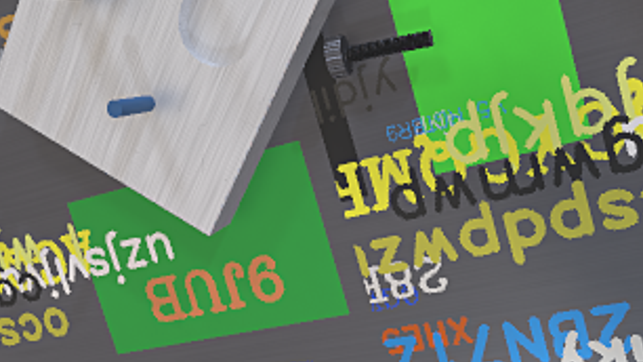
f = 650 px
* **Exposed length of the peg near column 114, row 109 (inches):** 0.8
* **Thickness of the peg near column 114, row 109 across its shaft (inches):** 0.2
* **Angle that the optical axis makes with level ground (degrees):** 70
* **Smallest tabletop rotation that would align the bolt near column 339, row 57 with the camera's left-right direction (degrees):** 11
